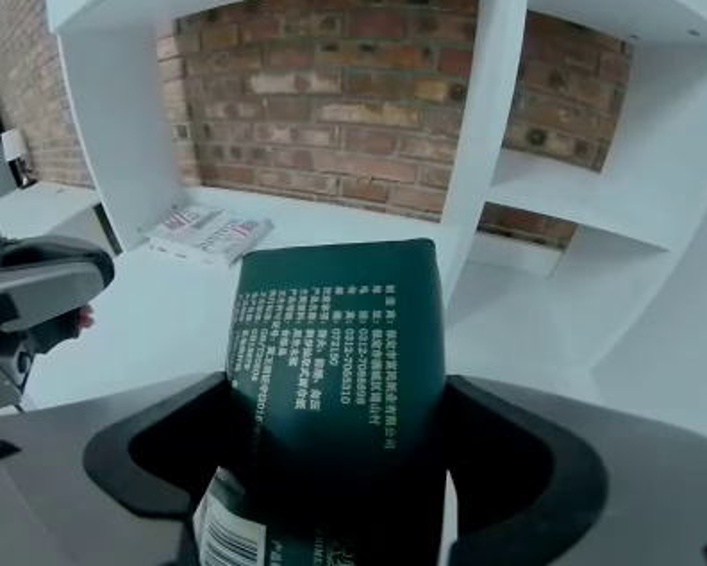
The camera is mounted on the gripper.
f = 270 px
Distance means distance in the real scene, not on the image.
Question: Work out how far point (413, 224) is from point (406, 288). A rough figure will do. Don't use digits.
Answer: forty-seven centimetres

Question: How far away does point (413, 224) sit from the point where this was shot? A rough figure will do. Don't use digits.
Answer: fifty-four centimetres

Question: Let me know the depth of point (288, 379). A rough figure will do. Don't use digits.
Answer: ten centimetres

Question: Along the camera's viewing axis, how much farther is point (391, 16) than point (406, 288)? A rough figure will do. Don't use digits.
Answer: twenty-five centimetres

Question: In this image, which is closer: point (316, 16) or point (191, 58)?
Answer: point (316, 16)

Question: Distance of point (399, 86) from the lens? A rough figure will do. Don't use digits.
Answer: forty-four centimetres

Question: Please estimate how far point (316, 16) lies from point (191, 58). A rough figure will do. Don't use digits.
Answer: thirty-five centimetres

